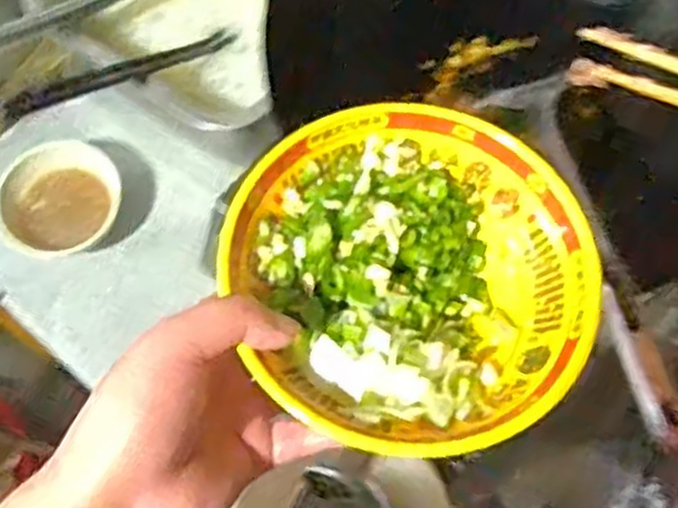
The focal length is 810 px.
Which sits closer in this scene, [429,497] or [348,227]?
[348,227]

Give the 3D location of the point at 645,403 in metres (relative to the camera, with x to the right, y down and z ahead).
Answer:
(0.181, 0.088, 0.477)

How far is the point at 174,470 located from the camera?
323 mm

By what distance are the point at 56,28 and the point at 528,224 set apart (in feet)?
1.612

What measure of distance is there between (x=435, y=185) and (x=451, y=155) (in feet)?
0.064

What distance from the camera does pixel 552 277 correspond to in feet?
1.297

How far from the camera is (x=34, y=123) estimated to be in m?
0.831

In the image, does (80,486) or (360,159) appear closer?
(80,486)

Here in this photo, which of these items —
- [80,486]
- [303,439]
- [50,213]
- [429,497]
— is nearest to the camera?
[80,486]

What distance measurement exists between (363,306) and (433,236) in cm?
5.5

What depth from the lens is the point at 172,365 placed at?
32.2cm

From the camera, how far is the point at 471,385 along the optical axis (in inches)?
14.78

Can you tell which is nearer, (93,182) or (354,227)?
(354,227)

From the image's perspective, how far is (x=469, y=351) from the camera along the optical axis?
1.305ft

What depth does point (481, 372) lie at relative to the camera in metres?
0.387

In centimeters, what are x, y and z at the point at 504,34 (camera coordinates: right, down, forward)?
(13.6, -18.1, 66.6)

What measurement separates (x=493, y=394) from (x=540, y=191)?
104mm

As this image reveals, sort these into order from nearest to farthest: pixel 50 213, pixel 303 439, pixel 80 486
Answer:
pixel 80 486
pixel 303 439
pixel 50 213

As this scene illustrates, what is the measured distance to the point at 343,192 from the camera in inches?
15.95

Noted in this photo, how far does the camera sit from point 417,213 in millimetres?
409

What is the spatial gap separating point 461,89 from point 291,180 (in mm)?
309

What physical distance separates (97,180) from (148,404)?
52.2cm

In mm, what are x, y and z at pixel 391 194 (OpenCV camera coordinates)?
(26, -30, 408)
